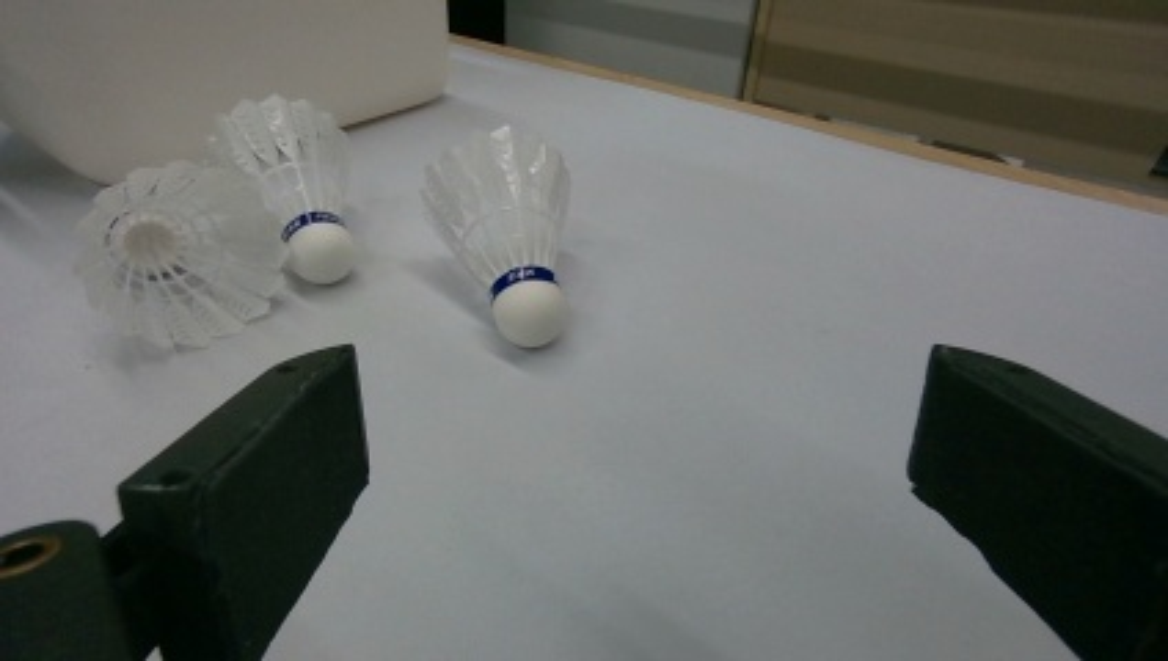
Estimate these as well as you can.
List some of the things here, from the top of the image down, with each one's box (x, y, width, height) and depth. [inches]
1. white plastic container: [0, 0, 449, 182], 10.9 in
2. white shuttlecock: [212, 96, 143, 188], 9.8 in
3. white shuttlecock: [421, 127, 149, 220], 8.7 in
4. white shuttlecock: [74, 162, 212, 185], 8.0 in

